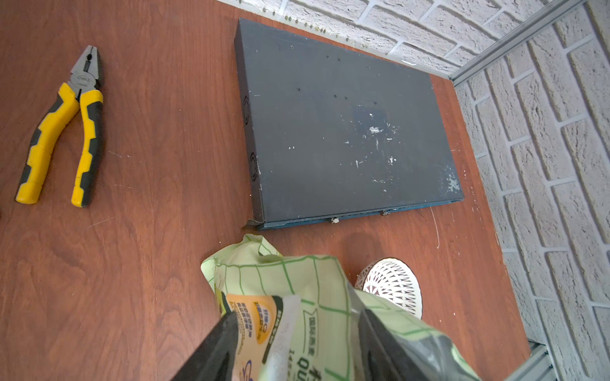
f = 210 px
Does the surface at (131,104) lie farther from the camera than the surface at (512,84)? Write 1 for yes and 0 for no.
0
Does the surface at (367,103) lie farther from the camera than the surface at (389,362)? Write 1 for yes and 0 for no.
1
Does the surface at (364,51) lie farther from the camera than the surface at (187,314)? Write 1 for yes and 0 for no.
1
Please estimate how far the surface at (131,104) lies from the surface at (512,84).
~0.827 metres
